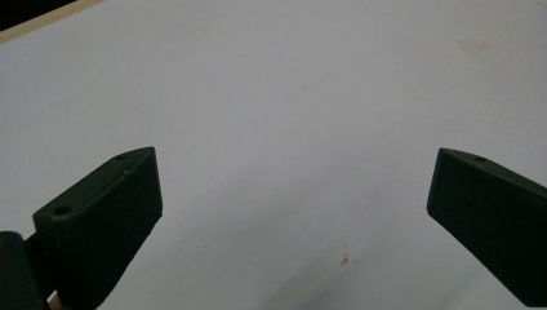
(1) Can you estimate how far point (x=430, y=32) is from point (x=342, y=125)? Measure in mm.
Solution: 133mm.
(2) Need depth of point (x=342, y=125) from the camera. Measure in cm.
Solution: 20.7cm.
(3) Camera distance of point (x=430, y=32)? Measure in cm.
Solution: 25.0cm.
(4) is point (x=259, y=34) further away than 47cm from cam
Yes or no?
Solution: No.
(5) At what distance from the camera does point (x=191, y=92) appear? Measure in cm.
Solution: 24.3cm.
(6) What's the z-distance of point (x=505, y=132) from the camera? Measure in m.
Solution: 0.186m.
